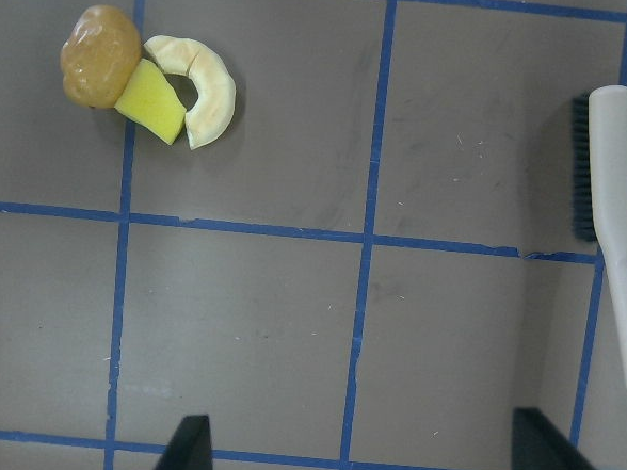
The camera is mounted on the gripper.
The nearer to the camera, of the spot at (603, 432) and the brush at (616, 231), is the brush at (616, 231).
The Euclidean distance from the trash at (147, 88) to the brush at (616, 231) measures 17.4 in.
Taking depth into account, the spot at (36, 260) and the spot at (603, 432) are 23.9 in apart.
The estimated depth of the trash at (147, 88) from the camera is 18.1 in.
Along the camera's viewing axis, the spot at (161, 441) is 20.1 in out.
